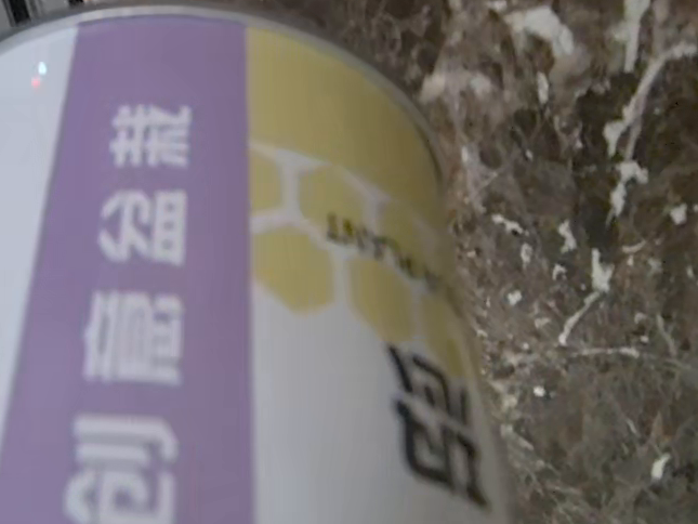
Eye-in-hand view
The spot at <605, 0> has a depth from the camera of 217 mm.
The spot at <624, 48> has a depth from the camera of 224 mm.
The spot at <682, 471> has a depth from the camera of 290 mm.
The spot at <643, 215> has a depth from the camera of 247 mm.
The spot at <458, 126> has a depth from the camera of 225 mm.
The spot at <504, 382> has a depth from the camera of 266 mm.
